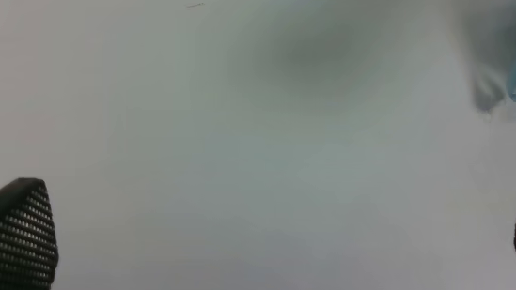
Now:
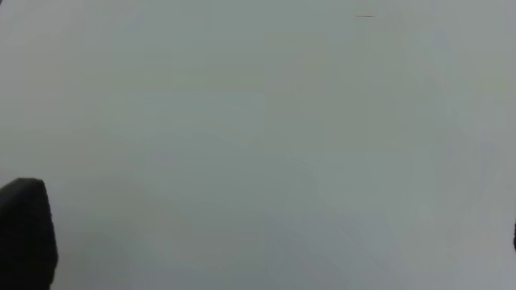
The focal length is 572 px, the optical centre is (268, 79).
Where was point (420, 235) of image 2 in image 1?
[306, 199]
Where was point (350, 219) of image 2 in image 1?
[237, 208]
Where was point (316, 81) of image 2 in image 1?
[166, 85]
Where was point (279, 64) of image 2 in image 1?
[124, 80]
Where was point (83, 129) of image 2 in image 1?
out of view
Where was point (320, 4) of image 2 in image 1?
[149, 7]
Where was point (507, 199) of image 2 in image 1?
[371, 138]
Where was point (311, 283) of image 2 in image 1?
[218, 285]
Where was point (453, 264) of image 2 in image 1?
[342, 215]
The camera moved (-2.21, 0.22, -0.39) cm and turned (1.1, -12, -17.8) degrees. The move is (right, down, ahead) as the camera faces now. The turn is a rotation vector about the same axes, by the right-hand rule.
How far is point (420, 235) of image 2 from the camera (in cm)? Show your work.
Same point in image 1: (306, 199)
Lens distortion: small
Corrected for the turn = (306, 199) rotated by (-1.1, 12, 17.8) degrees = (386, 239)
Shift in x = 386 - 420 = -34 px
Pixels from centre = 386 - 268 = 118 px
Depth = (focal length * move right - pixels from centre * move ahead) / shift = (572 * (-2.21) - 118 * (-0.39)) / (-34) = (-1264.12 - (-46.02)) / (-34) = -1218.1 / (-34) = 35.8 cm
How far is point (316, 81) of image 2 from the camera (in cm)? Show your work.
Same point in image 1: (166, 85)
Lens distortion: small
Corrected for the turn = (166, 85) rotated by (-1.1, 12, 17.8) degrees = (286, 83)
Shift in x = 286 - 316 = -30 px
Pixels from centre = 286 - 268 = 18 px
Depth = (focal length * move right - pixels from centre * move ahead) / shift = (572 * (-2.21) - 18 * (-0.39)) / (-30) = (-1264.12 - (-7.02)) / (-30) = -1257.1 / (-30) = 41.9 cm
